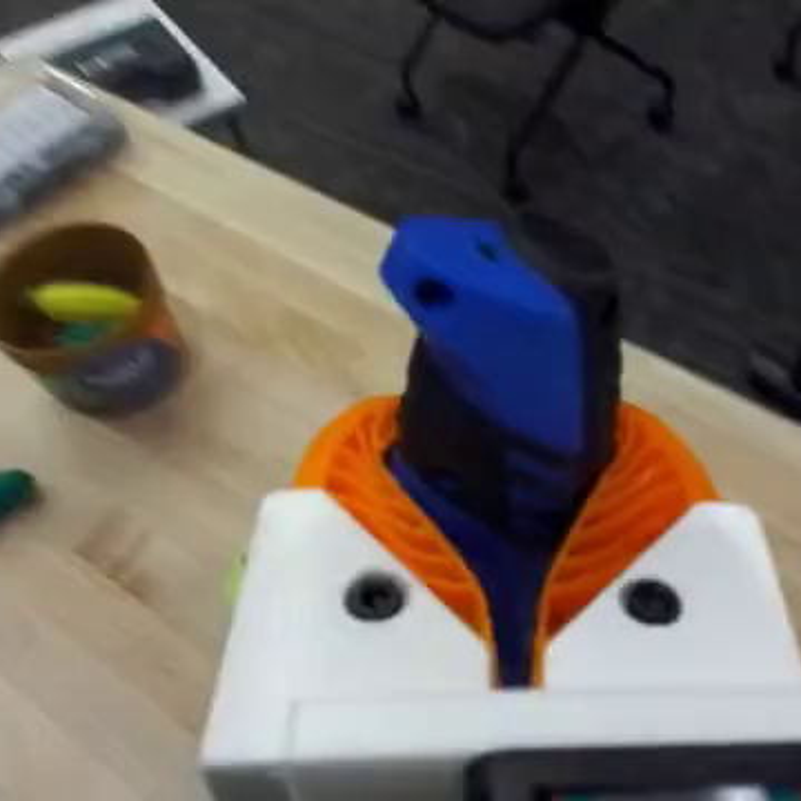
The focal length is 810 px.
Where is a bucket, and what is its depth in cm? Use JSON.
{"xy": [112, 374], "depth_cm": 64.5}
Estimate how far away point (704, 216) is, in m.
2.194
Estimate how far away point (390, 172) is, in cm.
229.2
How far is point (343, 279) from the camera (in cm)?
78.9
